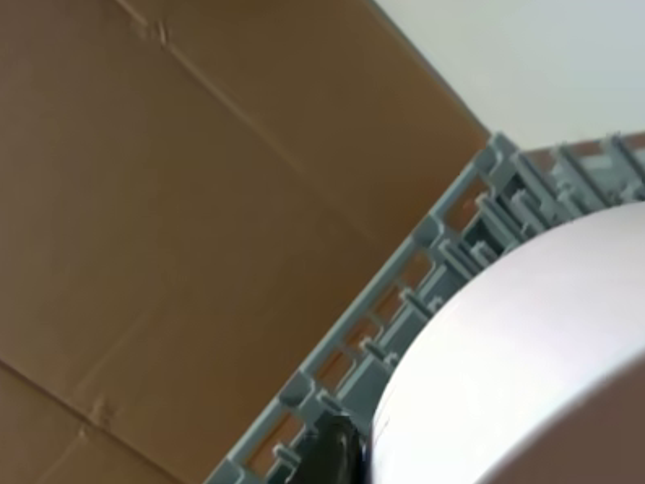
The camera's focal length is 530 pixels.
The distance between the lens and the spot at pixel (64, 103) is 59.4 centimetres.
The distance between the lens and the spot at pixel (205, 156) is 63.1 centimetres.
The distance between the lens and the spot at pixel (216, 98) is 62.9 centimetres.
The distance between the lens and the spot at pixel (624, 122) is 51.3 centimetres.
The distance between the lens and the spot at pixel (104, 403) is 62.5 centimetres.
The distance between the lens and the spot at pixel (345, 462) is 7.4 centimetres.
